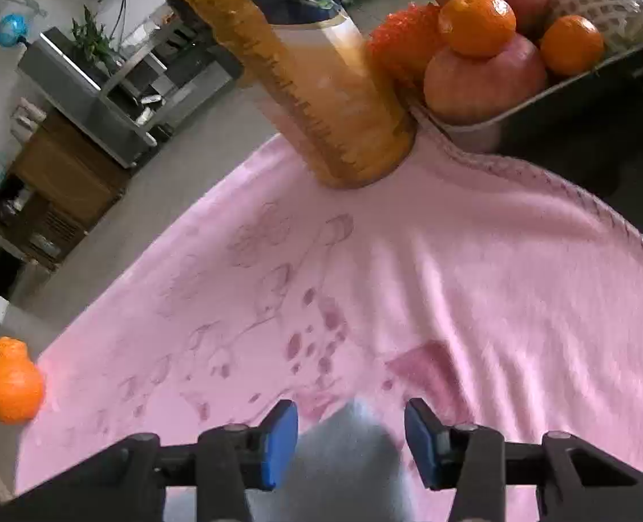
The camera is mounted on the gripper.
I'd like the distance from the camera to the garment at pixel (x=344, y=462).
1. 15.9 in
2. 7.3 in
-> 2
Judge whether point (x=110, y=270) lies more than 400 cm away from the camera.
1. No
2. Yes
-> 1
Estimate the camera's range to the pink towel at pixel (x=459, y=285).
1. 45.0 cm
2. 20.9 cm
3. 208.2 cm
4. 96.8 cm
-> 2
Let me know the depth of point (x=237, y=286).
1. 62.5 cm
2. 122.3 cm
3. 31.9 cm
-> 3
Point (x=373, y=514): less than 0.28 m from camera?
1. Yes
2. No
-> 1
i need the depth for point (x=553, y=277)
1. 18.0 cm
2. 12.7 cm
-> 1
